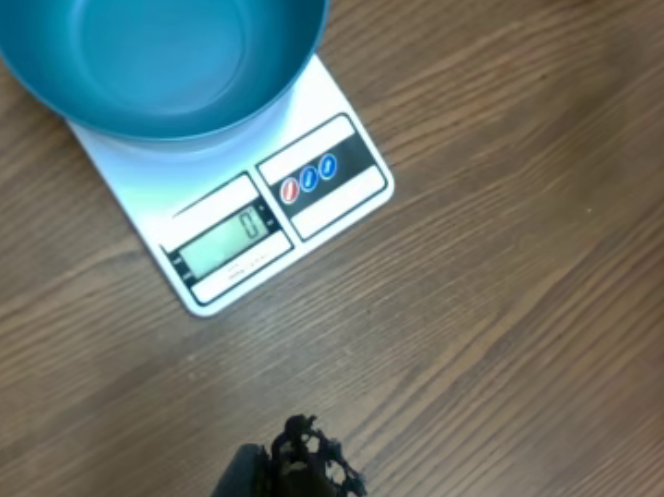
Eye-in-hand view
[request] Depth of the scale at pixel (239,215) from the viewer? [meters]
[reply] 0.359 m
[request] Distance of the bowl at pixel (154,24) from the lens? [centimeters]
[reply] 34.2 cm
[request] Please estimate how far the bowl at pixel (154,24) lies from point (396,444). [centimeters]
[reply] 29.3 cm
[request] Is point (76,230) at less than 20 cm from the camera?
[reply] no
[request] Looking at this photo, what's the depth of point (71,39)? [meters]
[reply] 0.327 m
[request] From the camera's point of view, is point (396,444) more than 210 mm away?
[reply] yes
